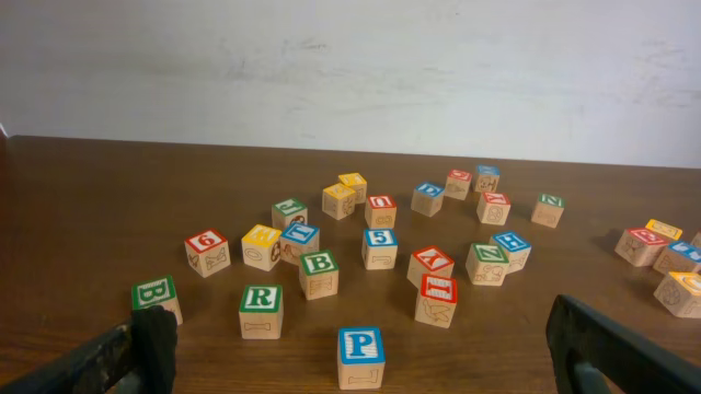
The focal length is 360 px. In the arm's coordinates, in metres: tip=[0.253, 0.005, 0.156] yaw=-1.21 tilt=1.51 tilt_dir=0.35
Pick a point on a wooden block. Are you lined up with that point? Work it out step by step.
Wooden block: at (261, 300)
Where the gripper would land, going straight down: below the picture
Error right in the picture ≈ -0.061 m
Error up in the picture ≈ 0.139 m
Picture right, in the arm's axes = (cos(yaw), sin(yaw)) = (cos(-1.21), sin(-1.21)) = (0.353, -0.936)
Picture up, in the arm's axes = (-sin(yaw), cos(yaw)) = (0.936, 0.353)
Move = error right × picture right + error up × picture up = -0.061 × (0.353, -0.936) + 0.139 × (0.936, 0.353) = (0.109, 0.106) m
Goal = tip + move = (0.253, 0.005) + (0.109, 0.106) = (0.362, 0.111) m
Distance to move = √(0.109² + 0.106²) = 0.152 m
Lined up (within 0.02 m)? 0.152 ≥ 0.02, so no
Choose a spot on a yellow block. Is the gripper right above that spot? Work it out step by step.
Yellow block: at (264, 235)
Where the gripper would land, going straight down: below the picture
Error right in the picture ≈ -0.076 m
Error up in the picture ≈ 0.224 m
Picture right, in the arm's axes = (cos(yaw), sin(yaw)) = (cos(-1.21), sin(-1.21)) = (0.353, -0.936)
Picture up, in the arm's axes = (-sin(yaw), cos(yaw)) = (0.936, 0.353)
Move = error right × picture right + error up × picture up = -0.076 × (0.353, -0.936) + 0.224 × (0.936, 0.353) = (0.183, 0.150) m
Goal = tip + move = (0.253, 0.005) + (0.183, 0.150) = (0.436, 0.155) m
Distance to move = √(0.183² + 0.150²) = 0.237 m
Lined up (within 0.02 m)? 0.237 ≥ 0.02, so no
